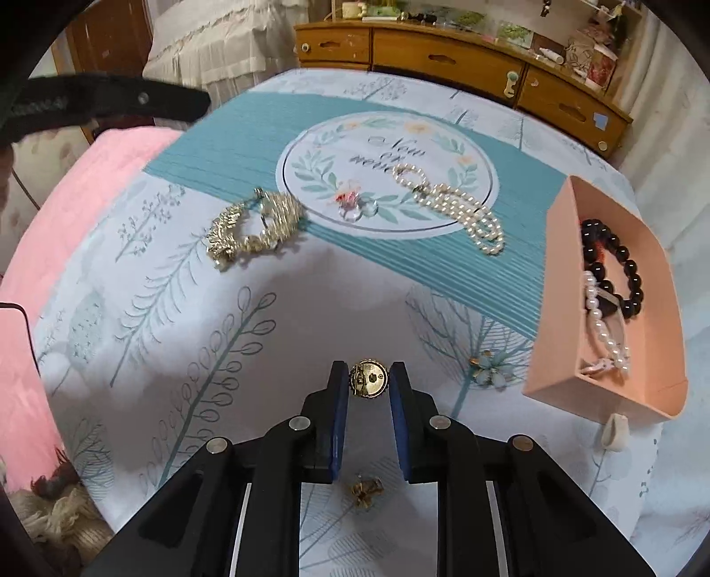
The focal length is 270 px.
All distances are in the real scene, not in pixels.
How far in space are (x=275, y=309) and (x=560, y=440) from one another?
0.636 feet

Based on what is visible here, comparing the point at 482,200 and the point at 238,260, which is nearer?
the point at 238,260

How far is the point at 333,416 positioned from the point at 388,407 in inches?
2.31

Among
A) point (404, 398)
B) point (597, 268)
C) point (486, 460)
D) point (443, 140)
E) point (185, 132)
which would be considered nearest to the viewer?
point (486, 460)

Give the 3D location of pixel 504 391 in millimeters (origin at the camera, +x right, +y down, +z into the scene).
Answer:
(79, 49, 135)

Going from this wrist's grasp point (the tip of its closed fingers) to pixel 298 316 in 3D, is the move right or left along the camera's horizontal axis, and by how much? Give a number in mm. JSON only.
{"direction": "left", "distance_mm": 40}

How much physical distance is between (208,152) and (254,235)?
184 millimetres

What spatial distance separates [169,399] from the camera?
5.20 inches

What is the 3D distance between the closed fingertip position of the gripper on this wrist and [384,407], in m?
0.019

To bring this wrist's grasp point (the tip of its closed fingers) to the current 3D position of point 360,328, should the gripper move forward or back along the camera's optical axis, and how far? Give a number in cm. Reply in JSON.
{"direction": "forward", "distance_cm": 2.4}

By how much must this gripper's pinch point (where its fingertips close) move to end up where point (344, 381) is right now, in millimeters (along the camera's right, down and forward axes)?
(-10, -7, -25)

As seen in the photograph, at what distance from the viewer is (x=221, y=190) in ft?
0.692

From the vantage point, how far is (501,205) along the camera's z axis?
0.646 ft

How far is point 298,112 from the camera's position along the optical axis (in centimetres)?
27.6

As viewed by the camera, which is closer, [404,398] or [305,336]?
[404,398]

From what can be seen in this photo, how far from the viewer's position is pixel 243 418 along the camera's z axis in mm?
130

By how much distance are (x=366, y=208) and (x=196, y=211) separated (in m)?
0.154

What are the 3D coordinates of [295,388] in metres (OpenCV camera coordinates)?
(-0.038, 0.045, 0.138)

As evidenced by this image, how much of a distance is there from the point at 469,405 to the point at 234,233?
197mm

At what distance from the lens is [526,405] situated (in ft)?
0.427

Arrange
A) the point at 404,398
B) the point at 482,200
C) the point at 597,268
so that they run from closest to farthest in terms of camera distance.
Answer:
the point at 404,398 < the point at 597,268 < the point at 482,200

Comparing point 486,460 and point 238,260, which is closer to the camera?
point 486,460

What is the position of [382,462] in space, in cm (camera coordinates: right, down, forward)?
(0.8, 7.9, 12.1)

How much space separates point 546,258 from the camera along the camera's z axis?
172 mm

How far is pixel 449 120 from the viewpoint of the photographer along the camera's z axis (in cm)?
26.4

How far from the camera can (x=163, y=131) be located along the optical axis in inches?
22.37

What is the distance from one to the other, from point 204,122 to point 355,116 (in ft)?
0.808
